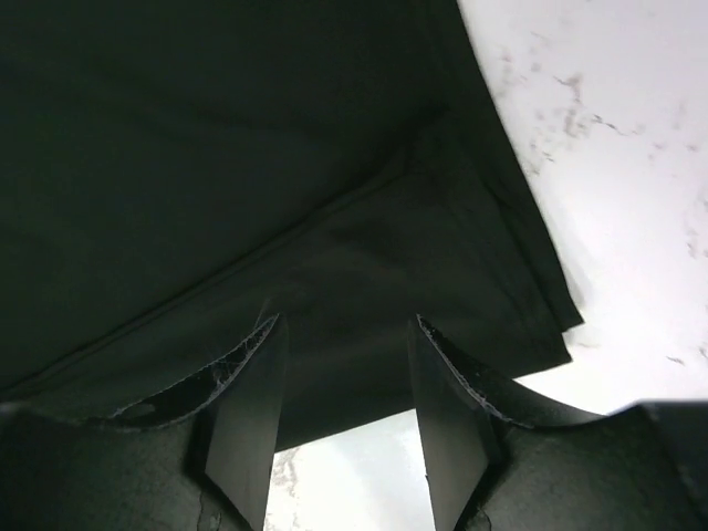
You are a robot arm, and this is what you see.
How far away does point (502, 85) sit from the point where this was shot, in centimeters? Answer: 18.0 centimeters
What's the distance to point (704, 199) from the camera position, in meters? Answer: 0.187 meters
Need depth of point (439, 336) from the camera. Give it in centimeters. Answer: 12.3 centimeters
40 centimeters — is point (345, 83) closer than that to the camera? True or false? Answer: True
